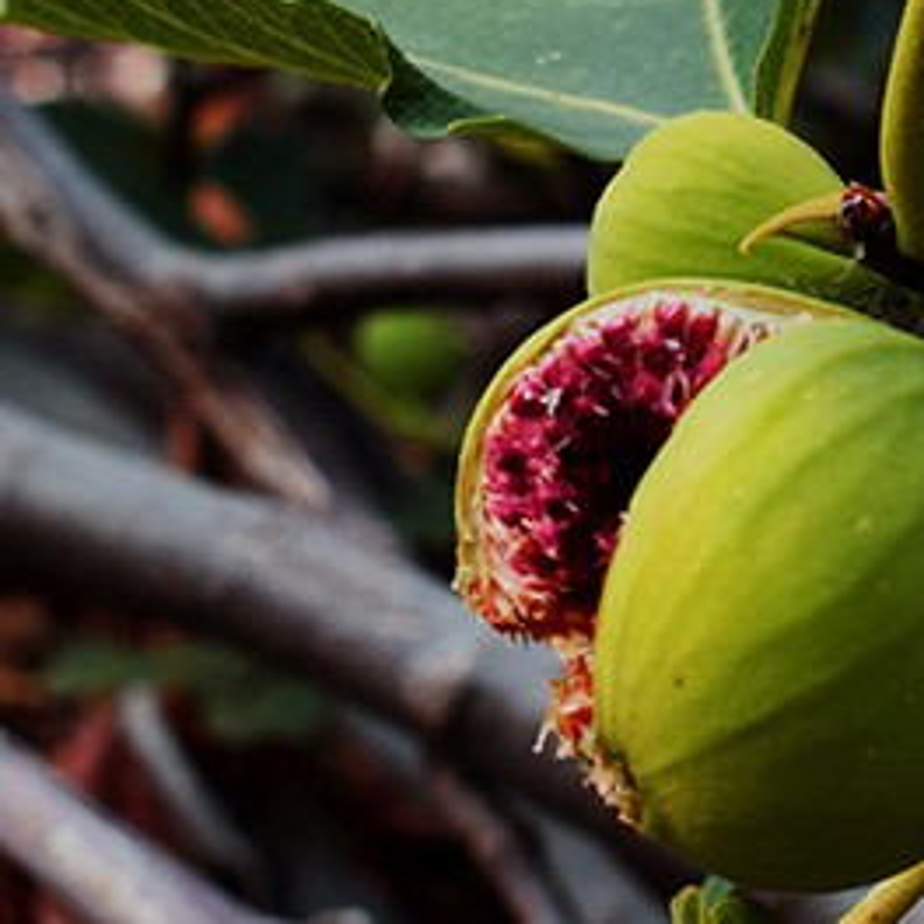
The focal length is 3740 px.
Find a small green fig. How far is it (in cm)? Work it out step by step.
Pixel: (820, 607)
Opposite edges: (743, 880), (904, 334)
Size in pixels = sqrt((904 - 743)**2 + (880 - 334)**2) = 569 px
Physical size ~ 4.8 cm
Depth = focal length * physical size / size in pixels = 3740 * 4.8 / 569 = 31.6 cm
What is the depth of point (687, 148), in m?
0.36
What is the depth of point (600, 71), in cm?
43.6
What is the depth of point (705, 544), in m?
0.32
